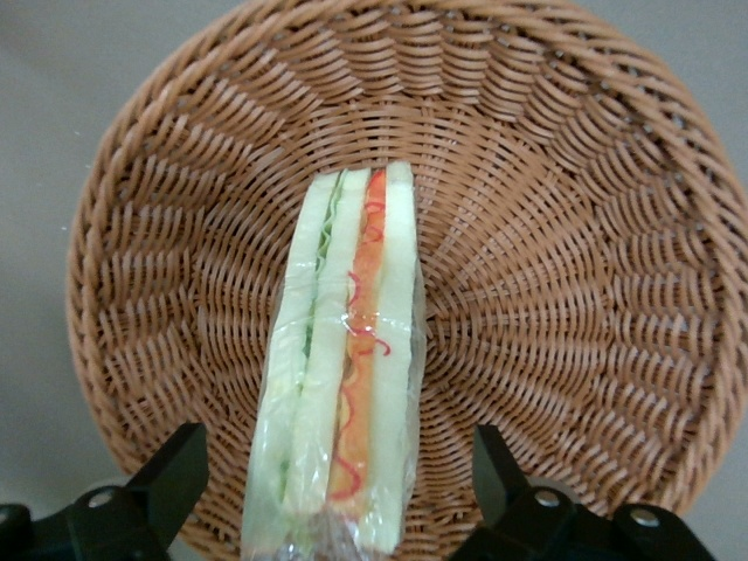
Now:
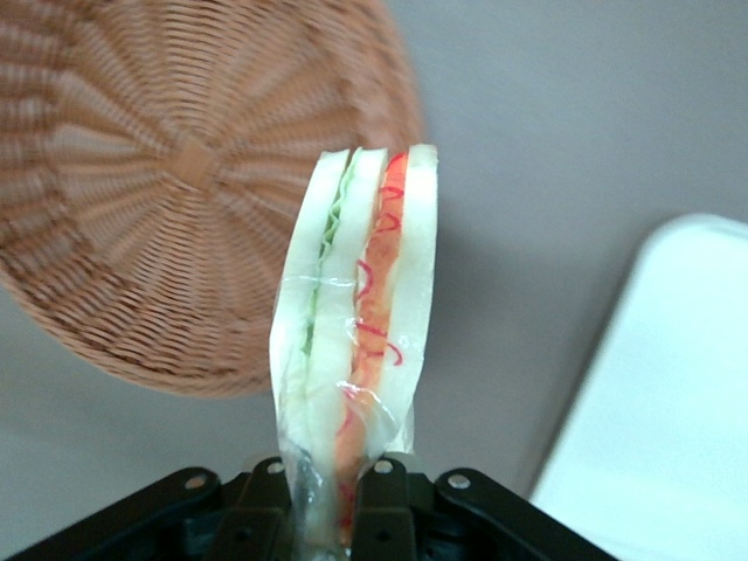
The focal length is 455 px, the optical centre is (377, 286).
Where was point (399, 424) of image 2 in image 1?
moved
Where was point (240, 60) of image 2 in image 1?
[503, 233]
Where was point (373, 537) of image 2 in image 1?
on the gripper
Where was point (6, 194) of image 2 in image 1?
[135, 276]
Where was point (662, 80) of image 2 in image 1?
out of view
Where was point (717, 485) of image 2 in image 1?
out of view
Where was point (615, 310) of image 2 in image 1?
out of view
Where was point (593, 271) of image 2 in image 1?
out of view
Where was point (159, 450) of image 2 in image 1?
out of view
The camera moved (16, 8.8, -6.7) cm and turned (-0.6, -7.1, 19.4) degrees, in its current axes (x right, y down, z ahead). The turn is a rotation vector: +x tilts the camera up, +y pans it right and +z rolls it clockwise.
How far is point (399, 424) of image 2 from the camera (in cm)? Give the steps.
Same point in image 1: it moved, so can't triangulate
Depth by eye ≈ 12.9 cm
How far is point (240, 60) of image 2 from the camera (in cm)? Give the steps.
Same point in image 1: (503, 233)
Lens distortion: small
With the camera's turn undone = (503, 233) rotated by (0.6, 7.1, -19.4) degrees = (538, 176)
Disparity in x = 538 - 240 = 298 px
Pixels from centre = 538 - 377 = 161 px
Depth = (focal length · move right - pixels from centre · move ahead) / disparity = (455 · 16 - 161 · (-6.7)) / 298 = (7280 - (-1078.7)) / 298 = 8358.7 / 298 = 28.0 cm
